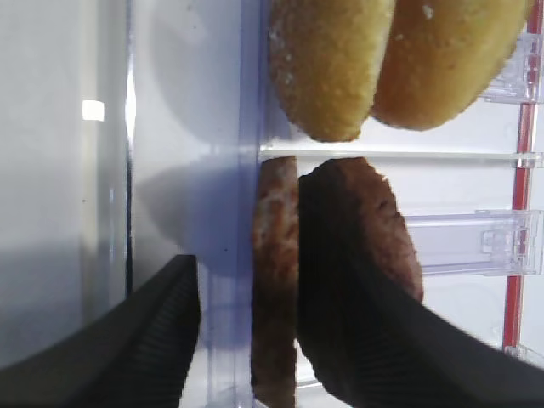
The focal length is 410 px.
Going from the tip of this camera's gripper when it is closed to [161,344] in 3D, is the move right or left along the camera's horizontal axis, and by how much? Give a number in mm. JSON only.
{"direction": "left", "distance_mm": 23}

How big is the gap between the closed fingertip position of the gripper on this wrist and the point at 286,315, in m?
0.014

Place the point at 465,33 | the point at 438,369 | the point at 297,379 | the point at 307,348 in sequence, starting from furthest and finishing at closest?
the point at 297,379, the point at 307,348, the point at 465,33, the point at 438,369

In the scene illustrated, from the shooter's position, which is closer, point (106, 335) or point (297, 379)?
point (106, 335)

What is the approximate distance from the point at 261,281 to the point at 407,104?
8.2cm

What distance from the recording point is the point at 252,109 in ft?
0.661

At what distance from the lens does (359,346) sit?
0.344ft

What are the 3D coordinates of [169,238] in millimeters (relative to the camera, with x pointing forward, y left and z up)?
(195, 49, -22)

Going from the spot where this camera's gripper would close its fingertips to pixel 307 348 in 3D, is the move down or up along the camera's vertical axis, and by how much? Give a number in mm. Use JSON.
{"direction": "down", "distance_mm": 38}

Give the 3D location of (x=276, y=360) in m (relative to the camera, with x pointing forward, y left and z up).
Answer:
(0.115, -0.001, -0.047)

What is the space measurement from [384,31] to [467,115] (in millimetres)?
150

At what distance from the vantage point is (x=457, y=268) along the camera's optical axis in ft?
0.803

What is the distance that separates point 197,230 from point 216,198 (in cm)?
1.8

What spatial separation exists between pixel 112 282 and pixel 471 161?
0.203m

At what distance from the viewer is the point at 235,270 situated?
0.206 metres

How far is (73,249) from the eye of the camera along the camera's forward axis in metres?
0.182

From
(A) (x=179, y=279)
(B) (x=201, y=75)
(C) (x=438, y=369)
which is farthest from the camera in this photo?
(B) (x=201, y=75)

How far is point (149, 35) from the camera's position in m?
0.186

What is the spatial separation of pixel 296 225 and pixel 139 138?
0.336 feet

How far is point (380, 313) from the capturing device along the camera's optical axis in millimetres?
88

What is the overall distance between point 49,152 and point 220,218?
7.9cm

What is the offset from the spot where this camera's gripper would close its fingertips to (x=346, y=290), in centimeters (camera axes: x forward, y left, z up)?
(-0.7, -2.0, -0.2)

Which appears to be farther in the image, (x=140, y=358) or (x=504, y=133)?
(x=504, y=133)

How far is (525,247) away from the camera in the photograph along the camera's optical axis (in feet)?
0.846

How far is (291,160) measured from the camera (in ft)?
0.471

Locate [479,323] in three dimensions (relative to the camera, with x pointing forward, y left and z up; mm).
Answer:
(253, -124, -80)

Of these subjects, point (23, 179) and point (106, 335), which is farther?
point (23, 179)
